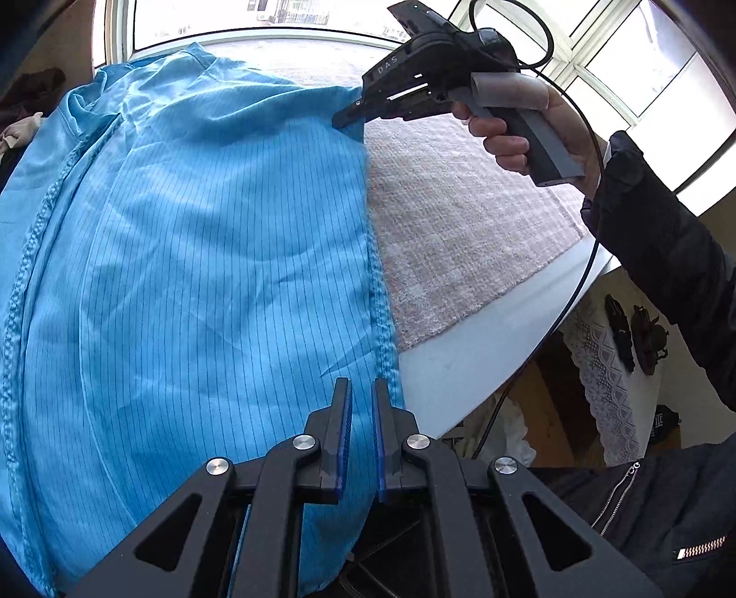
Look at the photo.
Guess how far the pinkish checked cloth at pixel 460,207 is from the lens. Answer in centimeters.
25.3 cm
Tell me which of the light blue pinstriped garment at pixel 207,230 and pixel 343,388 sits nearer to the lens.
pixel 343,388
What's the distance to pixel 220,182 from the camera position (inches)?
6.8 in
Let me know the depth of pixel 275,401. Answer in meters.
0.134 m
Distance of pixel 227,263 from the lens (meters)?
0.155 m
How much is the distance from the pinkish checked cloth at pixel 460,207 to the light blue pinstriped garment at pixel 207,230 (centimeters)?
22.3 cm
